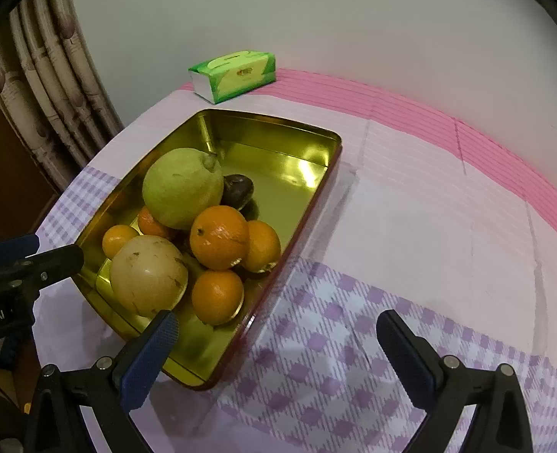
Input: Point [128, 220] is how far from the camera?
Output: Looks like 20.9 cm.
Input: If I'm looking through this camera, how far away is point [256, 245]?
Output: It's 16.1 cm away.
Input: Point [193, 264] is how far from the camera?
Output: 18.1 cm.
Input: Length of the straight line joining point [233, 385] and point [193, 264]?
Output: Just about 9.9 cm.
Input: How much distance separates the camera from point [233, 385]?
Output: 13.5 cm or so.
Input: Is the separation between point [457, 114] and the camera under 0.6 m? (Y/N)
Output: Y
